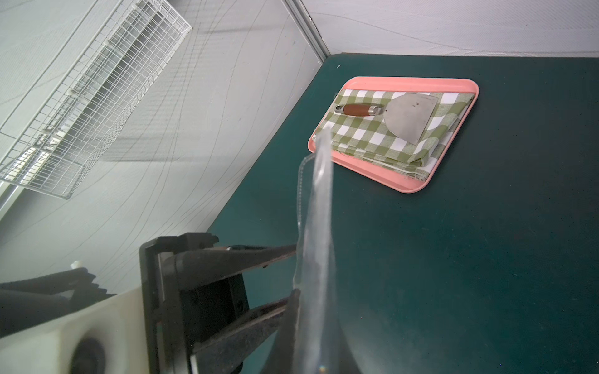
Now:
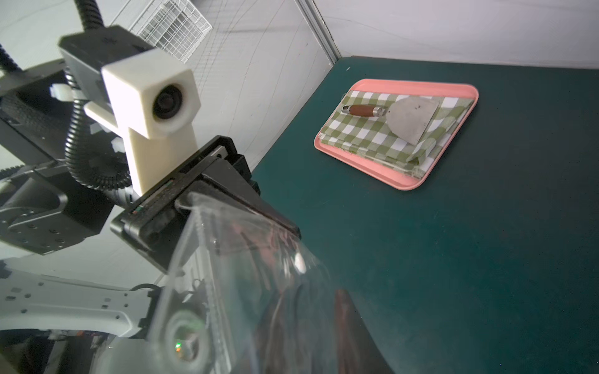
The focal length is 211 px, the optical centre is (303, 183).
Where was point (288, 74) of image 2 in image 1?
[276, 74]
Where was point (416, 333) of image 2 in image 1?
[432, 349]
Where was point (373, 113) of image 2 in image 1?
[369, 112]
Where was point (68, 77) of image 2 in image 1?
moved
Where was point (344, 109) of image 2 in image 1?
[338, 109]
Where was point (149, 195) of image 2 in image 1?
moved
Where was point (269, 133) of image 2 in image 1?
[260, 137]
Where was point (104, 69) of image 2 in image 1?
moved
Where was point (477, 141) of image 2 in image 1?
[481, 138]
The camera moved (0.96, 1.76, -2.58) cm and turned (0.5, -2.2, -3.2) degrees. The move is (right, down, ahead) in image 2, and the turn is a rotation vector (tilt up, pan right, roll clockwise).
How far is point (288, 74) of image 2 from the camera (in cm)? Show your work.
Match in image 1: (276, 74)
Lens distortion: small, but non-square pixels can throw off triangulation
Depth by eye ≈ 67.3 cm
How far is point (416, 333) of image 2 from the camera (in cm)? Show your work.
Match in image 1: (432, 349)
Lens distortion: small, but non-square pixels can throw off triangulation
Depth by eye ≈ 27.7 cm
